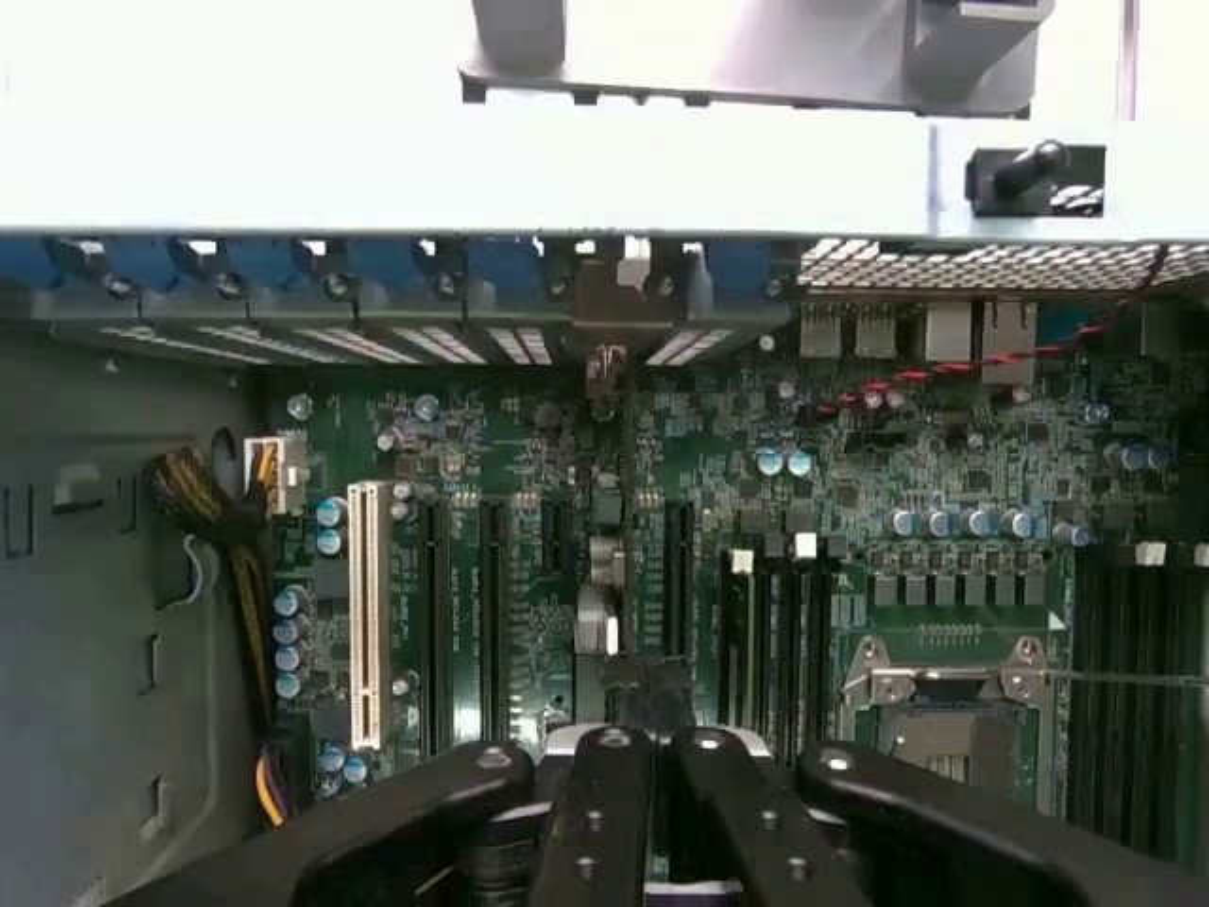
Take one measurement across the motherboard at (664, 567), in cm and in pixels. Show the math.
True span ≈ 31.7 cm
Endpoints: (273, 542), (1191, 601)
Span in pixels = √((1191 − 273)² + (601 − 542)²) = 920 px
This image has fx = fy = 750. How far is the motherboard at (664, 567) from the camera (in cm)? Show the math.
Depth = focal length × true span / span in pixels = 750 × 31.7 / 920 = 25.8 cm
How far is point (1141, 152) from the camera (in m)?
0.102
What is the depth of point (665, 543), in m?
0.249
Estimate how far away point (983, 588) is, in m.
0.251
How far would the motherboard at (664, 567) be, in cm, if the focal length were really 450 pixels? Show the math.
Depth = focal length × true span / span in pixels = 450 × 31.7 / 920 = 15.5 cm
